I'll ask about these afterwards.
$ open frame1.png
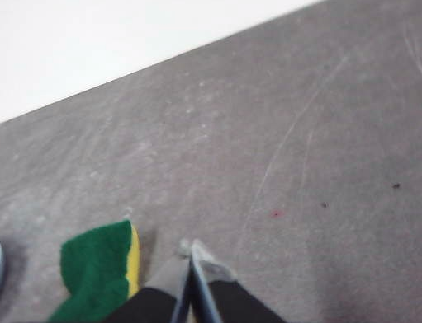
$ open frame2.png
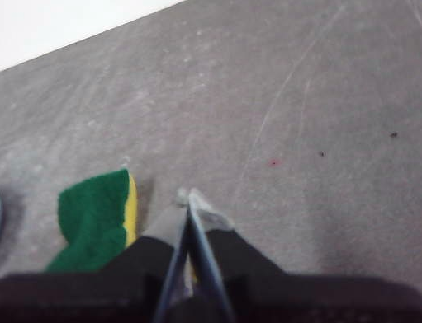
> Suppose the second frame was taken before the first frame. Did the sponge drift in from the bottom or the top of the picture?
The top
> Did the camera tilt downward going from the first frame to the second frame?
Yes
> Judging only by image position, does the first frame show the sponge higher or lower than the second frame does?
Lower
